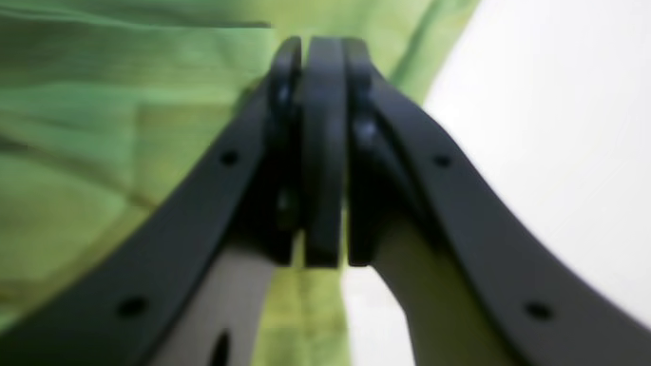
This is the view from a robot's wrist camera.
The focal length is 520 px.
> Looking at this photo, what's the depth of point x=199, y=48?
Maybe 16.3 centimetres.
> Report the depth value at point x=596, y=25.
Roughly 21.3 centimetres from the viewpoint.
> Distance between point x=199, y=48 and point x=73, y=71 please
Approximately 3.9 centimetres.
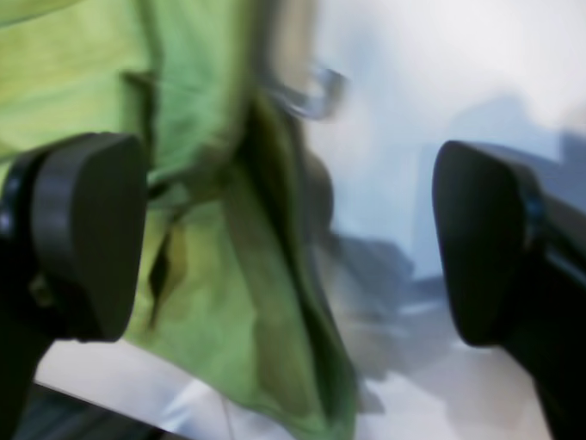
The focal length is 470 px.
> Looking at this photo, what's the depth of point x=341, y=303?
Maybe 15.9 centimetres.
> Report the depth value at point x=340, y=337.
Roughly 15.8 centimetres from the viewpoint.
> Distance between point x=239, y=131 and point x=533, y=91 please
Approximately 7.4 centimetres.
